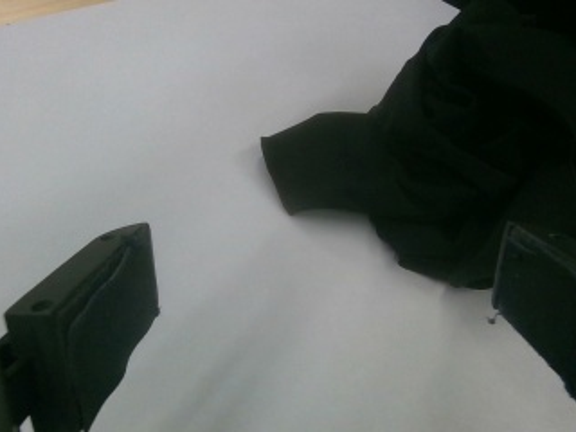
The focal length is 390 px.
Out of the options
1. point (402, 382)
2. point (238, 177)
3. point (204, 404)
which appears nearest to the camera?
point (204, 404)

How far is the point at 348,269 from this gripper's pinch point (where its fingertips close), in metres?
0.096

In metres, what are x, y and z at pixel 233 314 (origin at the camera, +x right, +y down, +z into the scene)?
(-0.025, 0.045, 0.178)

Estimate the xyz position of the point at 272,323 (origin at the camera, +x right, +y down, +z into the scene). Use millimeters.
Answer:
(-7, 49, 179)

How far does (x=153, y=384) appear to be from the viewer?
0.154 metres

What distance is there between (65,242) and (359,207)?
149mm

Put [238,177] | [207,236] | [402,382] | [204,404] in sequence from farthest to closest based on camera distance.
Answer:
[238,177] > [207,236] > [402,382] > [204,404]

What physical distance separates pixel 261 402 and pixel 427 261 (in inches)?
4.41

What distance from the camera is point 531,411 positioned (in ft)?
0.586

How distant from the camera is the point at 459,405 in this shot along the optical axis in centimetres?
17.3

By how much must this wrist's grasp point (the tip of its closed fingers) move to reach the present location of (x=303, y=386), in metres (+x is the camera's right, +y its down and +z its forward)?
(-0.002, 0.064, 0.051)

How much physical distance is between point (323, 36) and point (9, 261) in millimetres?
297

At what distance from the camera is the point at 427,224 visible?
206 mm

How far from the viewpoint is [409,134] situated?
19.6cm

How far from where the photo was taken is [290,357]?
0.560 ft

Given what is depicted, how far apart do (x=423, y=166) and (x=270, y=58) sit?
0.171m

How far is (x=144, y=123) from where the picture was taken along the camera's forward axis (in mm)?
240

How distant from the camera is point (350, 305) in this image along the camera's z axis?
0.192 m

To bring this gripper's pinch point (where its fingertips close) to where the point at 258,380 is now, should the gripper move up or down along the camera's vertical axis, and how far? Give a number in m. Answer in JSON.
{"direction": "down", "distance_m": 0.061}

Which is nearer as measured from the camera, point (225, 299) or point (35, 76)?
point (225, 299)

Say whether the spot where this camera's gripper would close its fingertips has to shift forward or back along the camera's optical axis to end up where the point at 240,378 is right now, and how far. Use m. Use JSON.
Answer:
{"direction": "forward", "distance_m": 0.048}

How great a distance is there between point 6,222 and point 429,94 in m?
0.213

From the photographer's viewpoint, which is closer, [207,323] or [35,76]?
[207,323]

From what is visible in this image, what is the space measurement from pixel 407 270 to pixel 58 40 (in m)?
0.281

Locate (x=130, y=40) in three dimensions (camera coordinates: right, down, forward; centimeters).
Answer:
(-11.8, -13.1, 29.0)

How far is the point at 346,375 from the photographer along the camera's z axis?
0.561ft

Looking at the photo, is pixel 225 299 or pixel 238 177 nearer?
pixel 225 299
